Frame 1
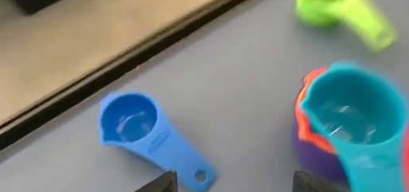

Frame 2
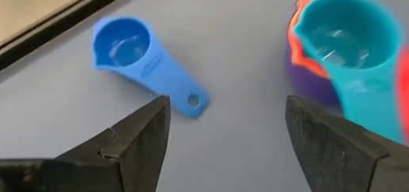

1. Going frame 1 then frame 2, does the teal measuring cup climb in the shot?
Yes
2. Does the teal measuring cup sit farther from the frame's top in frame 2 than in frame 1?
No
